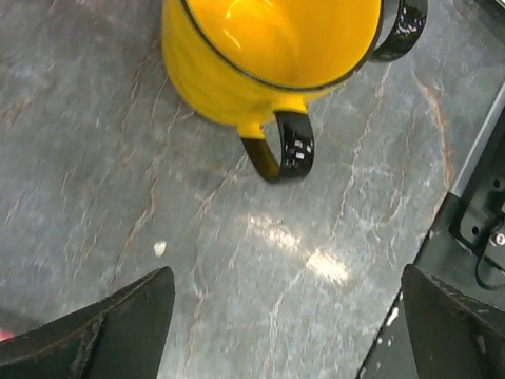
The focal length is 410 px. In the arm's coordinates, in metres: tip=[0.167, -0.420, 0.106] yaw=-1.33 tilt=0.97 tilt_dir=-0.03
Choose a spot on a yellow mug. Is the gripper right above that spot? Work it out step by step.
Yellow mug: pixel (257, 43)
Spot straight below the gripper: (230, 264)
Gap right in the image ≈ 0.014 m
Gap up in the image ≈ 0.127 m
Image right, in the arm's axes = (cos(yaw), sin(yaw)) = (cos(-1.33), sin(-1.33)) = (0.238, -0.971)
Image up, in the arm's axes = (-sin(yaw), cos(yaw)) = (0.971, 0.238)
Move = gap right · image right + gap up · image up = 0.014 · (0.238, -0.971) + 0.127 · (0.971, 0.238) = (0.127, 0.017) m
New position = tip + move = (0.167, -0.420) + (0.127, 0.017) = (0.294, -0.403) m
Distance to move = √(0.127² + 0.017²) = 0.128 m
Lined up (within 0.02 m)? 0.128 ≥ 0.02, so no
